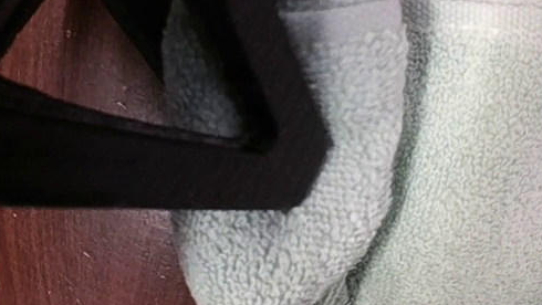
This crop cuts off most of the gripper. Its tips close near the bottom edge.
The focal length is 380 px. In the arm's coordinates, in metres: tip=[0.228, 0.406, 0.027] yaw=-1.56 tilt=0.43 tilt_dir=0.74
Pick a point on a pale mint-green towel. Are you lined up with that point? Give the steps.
Pale mint-green towel: at (470, 280)
Spot straight below the gripper: (262, 274)
Error right in the image ≈ 0.057 m
Error up in the image ≈ 0.013 m
Image right, in the arm's axes = (cos(yaw), sin(yaw)) = (cos(-1.56), sin(-1.56)) = (0.011, -1.000)
Image up, in the arm's axes = (-sin(yaw), cos(yaw)) = (1.000, 0.011)
Move = error right · image right + error up · image up = 0.057 · (0.011, -1.000) + 0.013 · (1.000, 0.011) = (0.014, -0.057) m
Goal = tip + move = (0.228, 0.406) + (0.014, -0.057) = (0.242, 0.349) m
Distance to move = √(0.014² + (-0.057)²) = 0.059 m
Lined up (within 0.02 m)? 0.059 ≥ 0.02, so no
